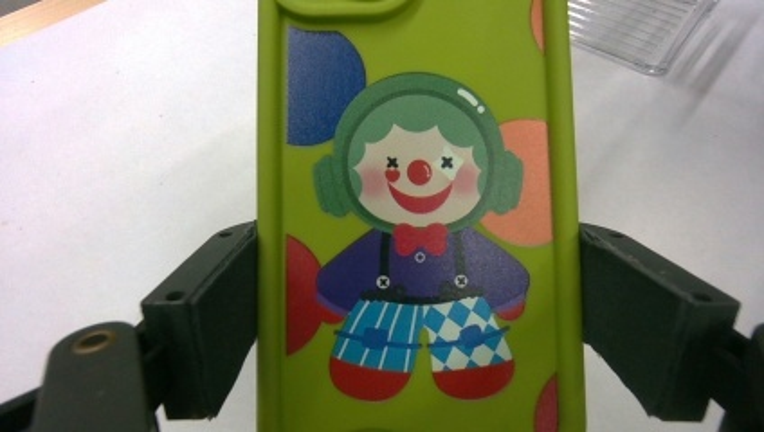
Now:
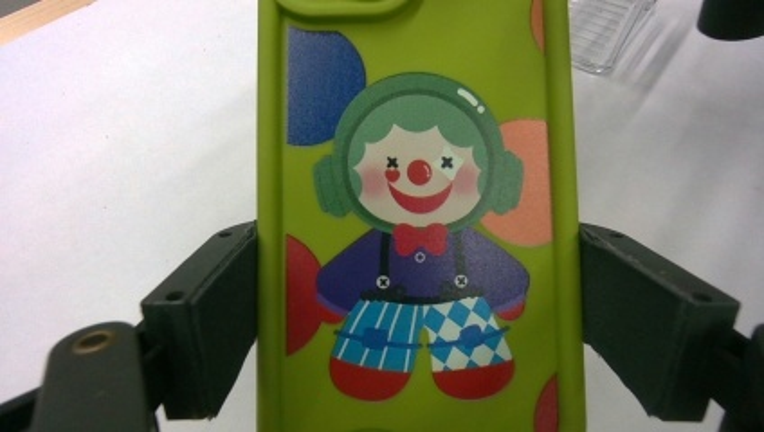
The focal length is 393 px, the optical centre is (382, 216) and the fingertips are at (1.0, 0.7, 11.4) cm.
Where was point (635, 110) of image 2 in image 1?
[690, 112]
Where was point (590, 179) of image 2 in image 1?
[643, 181]
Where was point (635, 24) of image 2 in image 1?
[696, 25]
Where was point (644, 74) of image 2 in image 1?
[699, 76]
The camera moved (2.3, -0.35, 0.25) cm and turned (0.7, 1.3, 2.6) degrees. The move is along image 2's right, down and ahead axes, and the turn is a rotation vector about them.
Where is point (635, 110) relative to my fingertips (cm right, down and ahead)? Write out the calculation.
In image 1: (690, 112)
Lens distortion: small
Corrected for the turn = (690, 112) rotated by (-0.7, -1.3, -2.6) degrees = (670, 105)
Shift in x = 670 − 635 = 35 px
Pixels from centre = 670 − 382 = 288 px
Depth = (focal length × move right − pixels from centre × move ahead) ÷ shift = (393 × 2.3 − 288 × 0.25) ÷ 35 = (903.9 − 72) ÷ 35 = 831.9 ÷ 35 = 23.8 cm
Right of the camera ≈ 15.5 cm
Down from the camera ≈ -6.5 cm
Offset = (right, down, depth) − fingertips = (15.5, -6.5, 23.8) − (1.0, 0.7, 11.4) = (14.5, -7.2, 12.4) cm
Is that point where the fingertips would close? no
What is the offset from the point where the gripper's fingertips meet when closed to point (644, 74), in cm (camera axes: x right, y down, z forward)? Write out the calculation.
In image 1: (699, 76)
Lens distortion: small
Corrected for the turn = (699, 76) rotated by (-0.7, -1.3, -2.6) degrees = (677, 70)
Shift in x = 677 − 644 = 33 px
Pixels from centre = 677 − 382 = 295 px
Depth = (focal length × move right − pixels from centre × move ahead) ÷ shift = (393 × 2.3 − 295 × 0.25) ÷ 33 = (903.9 − 73.75) ÷ 33 = 830.15 ÷ 33 = 25.2 cm
Right of the camera ≈ 17.0 cm
Down from the camera ≈ -9.2 cm
Offset = (right, down, depth) − fingertips = (17.0, -9.2, 25.2) − (1.0, 0.7, 11.4) = (16.0, -9.9, 13.8) cm
Is that point where the fingertips would close? no
